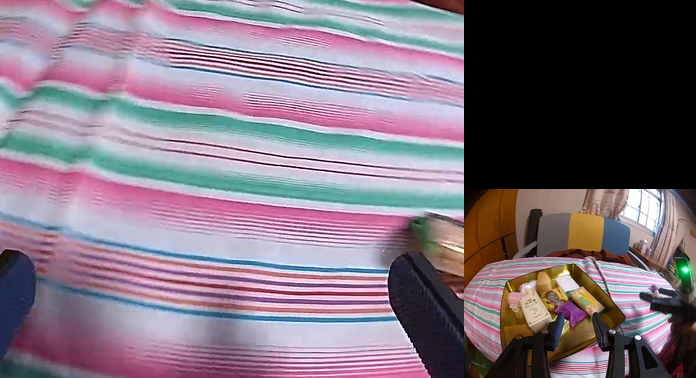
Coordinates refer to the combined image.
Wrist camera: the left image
Operator: What is the true 3D distance from pixel (200, 154) to pixel (184, 239), in centimetres? Reply in plain English.
Robot: Pixel (200, 154) and pixel (184, 239) sit about 6.2 centimetres from each other.
Operator: What's the z-distance of pixel (184, 239) from the camera, in centimetres? Reply in plain English.
Robot: The estimated depth of pixel (184, 239) from the camera is 23.4 centimetres.
Operator: How far apart are pixel (316, 309) and pixel (294, 13) in real space, point to point, in centimetres? Reply in plain English.
Robot: The segment joining pixel (316, 309) and pixel (294, 13) has a length of 27.3 centimetres.
Operator: Which has the lower depth value, pixel (200, 154) or pixel (294, 13)? Reply in plain English.
Robot: Comparing how far pixel (200, 154) and pixel (294, 13) are from the camera, the nearer is pixel (200, 154).
Operator: What is the true 3D distance from pixel (36, 185) to pixel (41, 199), in centimetres? Reply in plain English.
Robot: The distance from pixel (36, 185) to pixel (41, 199) is 1.2 centimetres.
Operator: Need depth of pixel (36, 185) from the camera. Use centimetres. Reply in plain English.
Robot: From the lens, pixel (36, 185) is about 23.6 centimetres away.
Operator: Which one is closer to the lens, pixel (438, 179) or pixel (316, 309), in this image? Reply in plain English.
Robot: Between pixel (438, 179) and pixel (316, 309), the one more in the foreground is pixel (316, 309).
Operator: At what distance from the camera does pixel (41, 199) appear, in centimetres? Reply in plain English.
Robot: Relative to the camera, pixel (41, 199) sits at a depth of 23.1 centimetres.
